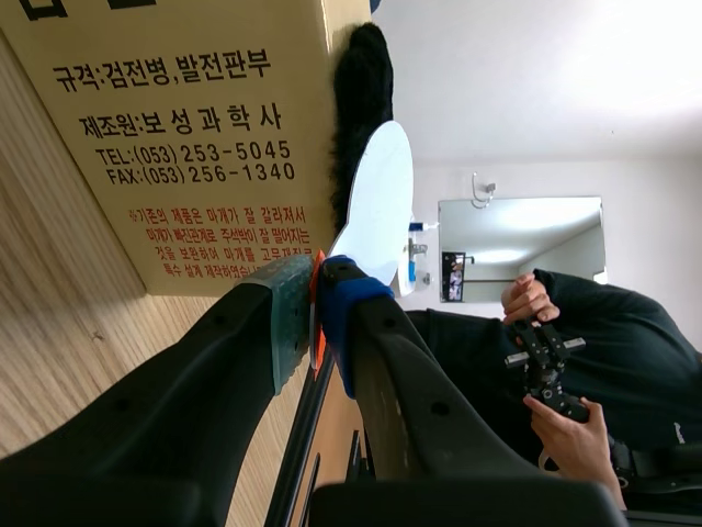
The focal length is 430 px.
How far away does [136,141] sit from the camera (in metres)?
0.143

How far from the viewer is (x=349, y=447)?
68.4cm

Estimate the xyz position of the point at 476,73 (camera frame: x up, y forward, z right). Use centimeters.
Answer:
(68.3, 155.1, 43.2)

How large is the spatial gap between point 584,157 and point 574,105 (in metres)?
0.534

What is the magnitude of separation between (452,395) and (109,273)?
16.0 cm

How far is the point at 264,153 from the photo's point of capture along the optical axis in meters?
0.139

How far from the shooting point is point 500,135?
6.592 ft

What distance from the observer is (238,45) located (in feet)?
0.388

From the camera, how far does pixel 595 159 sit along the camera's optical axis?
2177 mm

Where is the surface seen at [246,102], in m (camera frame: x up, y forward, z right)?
(0.048, 0.129, -0.034)

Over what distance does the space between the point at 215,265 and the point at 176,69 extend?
0.251 ft

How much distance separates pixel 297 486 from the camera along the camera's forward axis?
0.407 m

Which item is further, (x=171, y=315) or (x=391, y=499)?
(x=171, y=315)

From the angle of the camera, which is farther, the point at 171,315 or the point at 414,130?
the point at 414,130

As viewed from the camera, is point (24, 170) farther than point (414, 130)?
No

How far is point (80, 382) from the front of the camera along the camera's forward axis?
17.2 centimetres

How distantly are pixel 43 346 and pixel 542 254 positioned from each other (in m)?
2.819

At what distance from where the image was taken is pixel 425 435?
0.062 metres

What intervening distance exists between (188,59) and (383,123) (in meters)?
0.061

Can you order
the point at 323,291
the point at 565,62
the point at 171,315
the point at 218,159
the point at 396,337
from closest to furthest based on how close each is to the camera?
1. the point at 396,337
2. the point at 323,291
3. the point at 218,159
4. the point at 171,315
5. the point at 565,62

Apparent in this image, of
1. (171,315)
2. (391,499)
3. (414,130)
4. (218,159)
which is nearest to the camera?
(391,499)

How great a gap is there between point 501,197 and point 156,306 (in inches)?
91.83

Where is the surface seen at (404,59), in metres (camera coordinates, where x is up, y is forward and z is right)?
(0.708, 1.505, 0.163)
